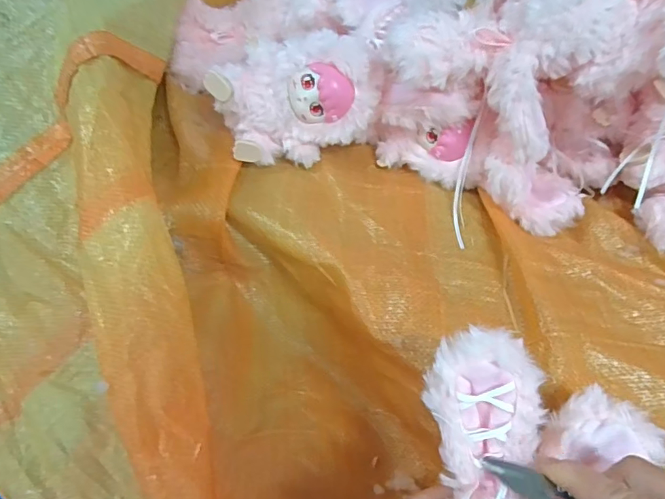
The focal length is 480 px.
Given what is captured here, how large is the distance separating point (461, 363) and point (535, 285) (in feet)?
0.435

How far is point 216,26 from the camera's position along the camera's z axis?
0.522 meters

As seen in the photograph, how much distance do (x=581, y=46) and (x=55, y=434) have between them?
0.494 meters

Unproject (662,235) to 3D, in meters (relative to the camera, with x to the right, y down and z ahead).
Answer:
(0.263, -0.011, 0.369)

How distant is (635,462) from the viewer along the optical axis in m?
0.224

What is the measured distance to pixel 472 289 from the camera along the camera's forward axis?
376 millimetres

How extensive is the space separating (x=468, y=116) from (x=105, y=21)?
302 millimetres

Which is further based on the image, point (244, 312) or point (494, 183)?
point (244, 312)

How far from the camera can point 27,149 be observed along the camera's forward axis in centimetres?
39.8

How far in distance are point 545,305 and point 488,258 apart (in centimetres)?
7.0

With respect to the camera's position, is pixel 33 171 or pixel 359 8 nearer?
pixel 33 171

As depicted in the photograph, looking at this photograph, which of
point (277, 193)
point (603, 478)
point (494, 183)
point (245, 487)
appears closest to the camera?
point (603, 478)

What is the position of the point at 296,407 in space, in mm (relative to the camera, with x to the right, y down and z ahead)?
(-30, 135, 411)

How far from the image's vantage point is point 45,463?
390mm

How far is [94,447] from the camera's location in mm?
386

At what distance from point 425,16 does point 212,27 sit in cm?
25.6

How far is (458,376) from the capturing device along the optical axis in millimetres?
250

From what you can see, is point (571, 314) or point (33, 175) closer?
point (571, 314)

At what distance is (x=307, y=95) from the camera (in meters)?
0.413

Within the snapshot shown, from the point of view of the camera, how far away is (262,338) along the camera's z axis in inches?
17.66

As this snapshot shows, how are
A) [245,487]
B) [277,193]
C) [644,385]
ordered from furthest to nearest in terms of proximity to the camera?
1. [277,193]
2. [245,487]
3. [644,385]

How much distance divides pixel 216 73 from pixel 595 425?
0.387 meters

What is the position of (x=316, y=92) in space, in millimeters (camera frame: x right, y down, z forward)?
(-13, -134, 410)
